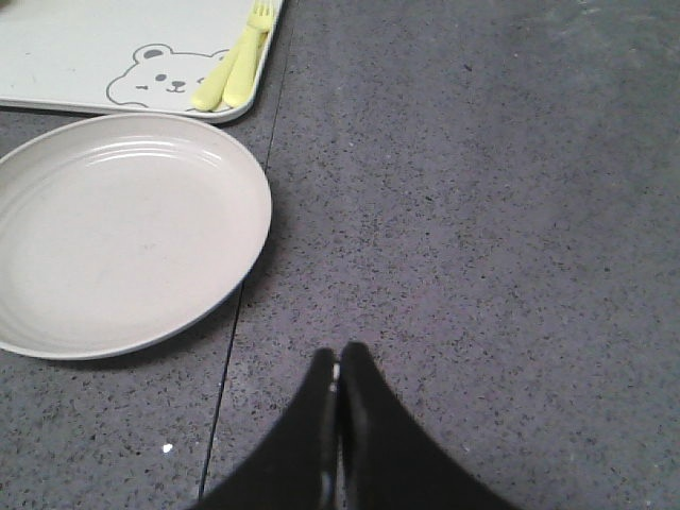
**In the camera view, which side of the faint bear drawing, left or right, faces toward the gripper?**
right

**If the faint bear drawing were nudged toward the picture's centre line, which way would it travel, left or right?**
right

